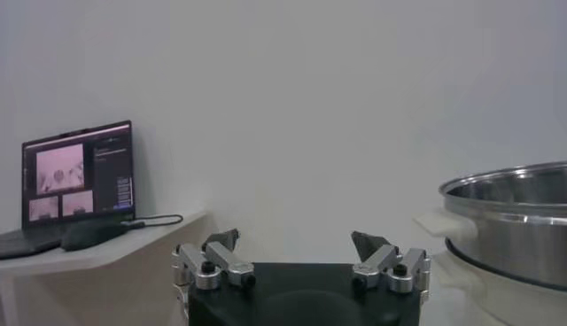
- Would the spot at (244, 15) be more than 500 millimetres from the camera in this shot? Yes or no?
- yes
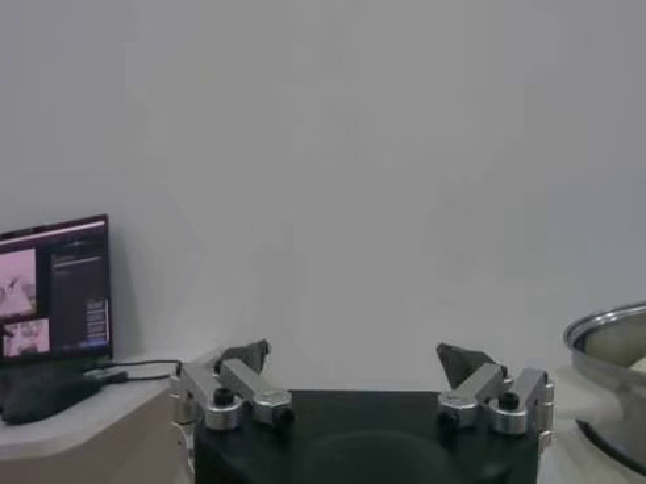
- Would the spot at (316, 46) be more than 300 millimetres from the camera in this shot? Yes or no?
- yes
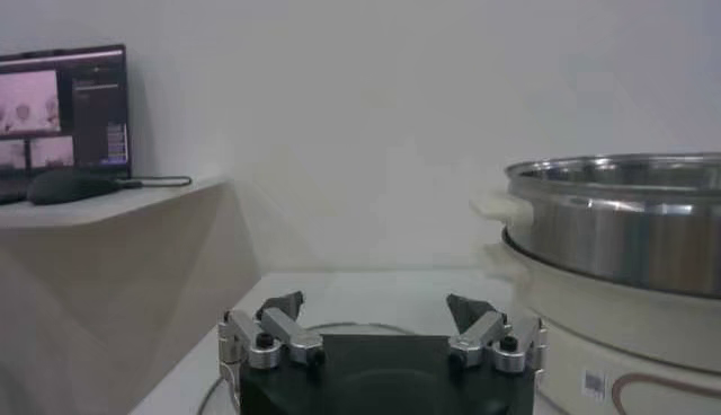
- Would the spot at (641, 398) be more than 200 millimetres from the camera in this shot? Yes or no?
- yes
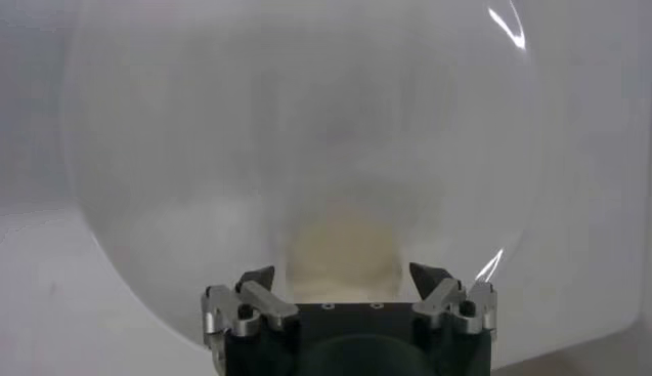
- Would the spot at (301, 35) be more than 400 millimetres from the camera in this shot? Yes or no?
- no
